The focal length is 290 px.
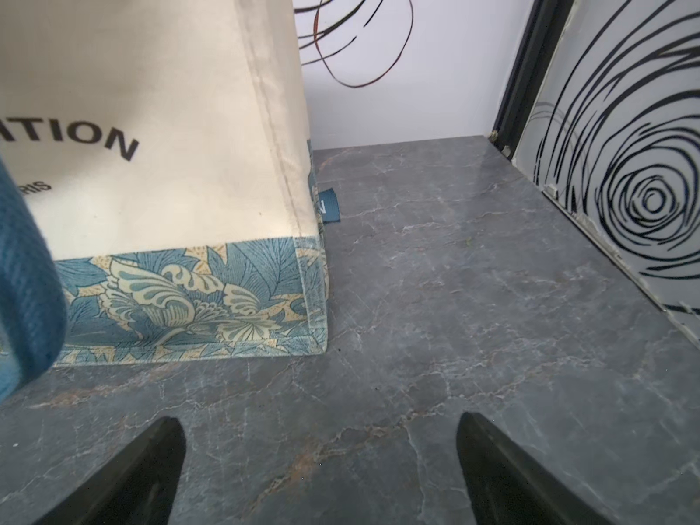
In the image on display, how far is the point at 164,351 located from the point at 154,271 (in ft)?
0.259

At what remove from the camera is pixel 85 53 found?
3.54 inches

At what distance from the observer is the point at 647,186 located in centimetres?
30.2

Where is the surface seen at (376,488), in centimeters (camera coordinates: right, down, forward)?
(1.3, 10.8, 15.4)

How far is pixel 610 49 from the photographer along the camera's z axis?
32.5cm

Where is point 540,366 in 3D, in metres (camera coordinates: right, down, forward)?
(0.121, 0.062, 0.203)

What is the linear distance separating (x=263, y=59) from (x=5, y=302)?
0.345ft

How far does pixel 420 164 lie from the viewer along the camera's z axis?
385mm

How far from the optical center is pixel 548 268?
0.861 feet

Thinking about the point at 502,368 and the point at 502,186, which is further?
the point at 502,186

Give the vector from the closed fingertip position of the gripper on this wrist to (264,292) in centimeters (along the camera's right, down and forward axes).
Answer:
(-4.0, -3.4, 7.1)

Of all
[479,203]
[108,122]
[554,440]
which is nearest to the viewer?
[108,122]

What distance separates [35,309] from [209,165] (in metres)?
0.077

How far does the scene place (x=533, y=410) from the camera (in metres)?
0.184

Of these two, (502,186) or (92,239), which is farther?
(502,186)

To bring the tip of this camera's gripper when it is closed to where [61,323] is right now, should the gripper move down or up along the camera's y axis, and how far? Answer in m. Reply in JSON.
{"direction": "up", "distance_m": 0.031}

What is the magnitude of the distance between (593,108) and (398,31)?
0.234 m

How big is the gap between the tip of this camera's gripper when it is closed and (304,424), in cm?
8.9

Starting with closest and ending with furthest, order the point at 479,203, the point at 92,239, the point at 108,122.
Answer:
the point at 108,122, the point at 92,239, the point at 479,203

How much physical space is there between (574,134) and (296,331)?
39.0 centimetres

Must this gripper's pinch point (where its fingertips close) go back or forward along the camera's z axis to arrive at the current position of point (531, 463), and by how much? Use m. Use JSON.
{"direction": "back", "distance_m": 0.019}

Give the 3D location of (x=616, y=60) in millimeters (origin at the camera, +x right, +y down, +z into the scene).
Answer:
(261, -187, 320)

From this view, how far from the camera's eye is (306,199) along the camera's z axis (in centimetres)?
13.3

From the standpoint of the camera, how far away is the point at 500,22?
0.382 m

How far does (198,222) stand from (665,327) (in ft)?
1.011

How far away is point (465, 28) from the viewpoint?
382mm

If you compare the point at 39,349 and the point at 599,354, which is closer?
the point at 39,349
